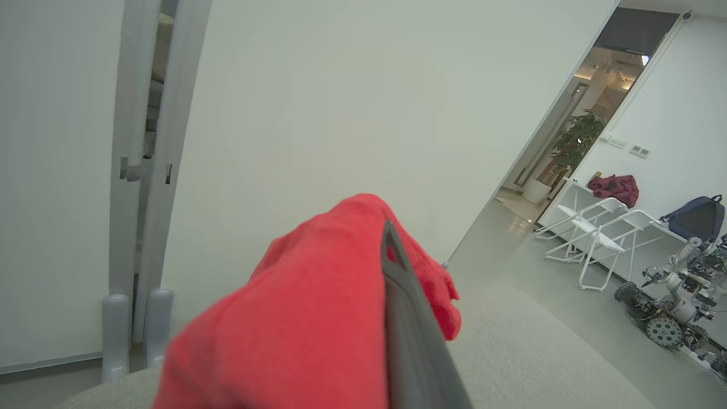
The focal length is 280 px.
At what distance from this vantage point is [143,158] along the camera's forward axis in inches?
16.29

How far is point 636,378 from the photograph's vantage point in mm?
1338

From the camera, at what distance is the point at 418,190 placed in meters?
0.76

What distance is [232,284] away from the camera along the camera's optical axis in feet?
2.08

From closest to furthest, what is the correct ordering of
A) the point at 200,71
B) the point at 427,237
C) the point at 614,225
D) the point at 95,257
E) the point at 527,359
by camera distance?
the point at 200,71
the point at 95,257
the point at 527,359
the point at 427,237
the point at 614,225

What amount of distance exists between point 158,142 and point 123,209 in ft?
0.42

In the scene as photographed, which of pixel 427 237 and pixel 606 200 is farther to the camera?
pixel 606 200

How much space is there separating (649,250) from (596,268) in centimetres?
47.8

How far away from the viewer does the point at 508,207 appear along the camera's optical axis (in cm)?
395.2

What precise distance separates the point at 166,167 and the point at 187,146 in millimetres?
49

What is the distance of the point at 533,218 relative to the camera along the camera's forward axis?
3744 mm

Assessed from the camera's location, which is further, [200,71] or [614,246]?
[614,246]

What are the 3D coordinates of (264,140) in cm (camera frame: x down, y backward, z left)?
(-14.8, -48.2, 17.3)

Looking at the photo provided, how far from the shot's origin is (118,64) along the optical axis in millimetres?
338

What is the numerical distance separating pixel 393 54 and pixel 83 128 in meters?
0.49

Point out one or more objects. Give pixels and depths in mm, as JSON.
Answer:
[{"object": "seat", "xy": [539, 353], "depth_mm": 587}]

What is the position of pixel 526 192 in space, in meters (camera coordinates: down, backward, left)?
(-0.523, -4.444, -2.600)

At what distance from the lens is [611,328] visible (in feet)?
5.62
